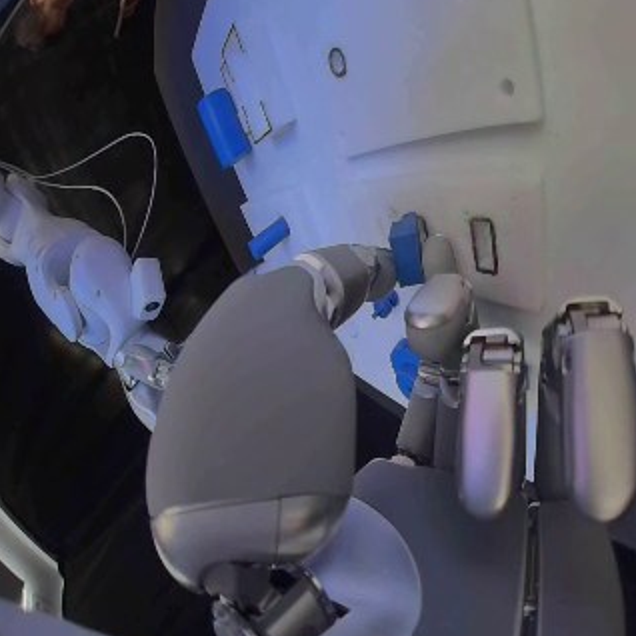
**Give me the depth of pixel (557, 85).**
It's about 5.1 cm away.

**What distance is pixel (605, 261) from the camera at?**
It's 6.3 cm away.

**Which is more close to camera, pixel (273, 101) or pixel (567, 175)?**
That's pixel (567, 175).

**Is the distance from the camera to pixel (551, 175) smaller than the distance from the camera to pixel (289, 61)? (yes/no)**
yes

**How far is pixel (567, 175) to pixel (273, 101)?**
Around 17.4 cm, point to point.

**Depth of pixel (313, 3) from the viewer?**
Roughly 10.5 cm from the viewpoint.

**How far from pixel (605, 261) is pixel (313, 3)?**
Somewhere around 16.6 cm.

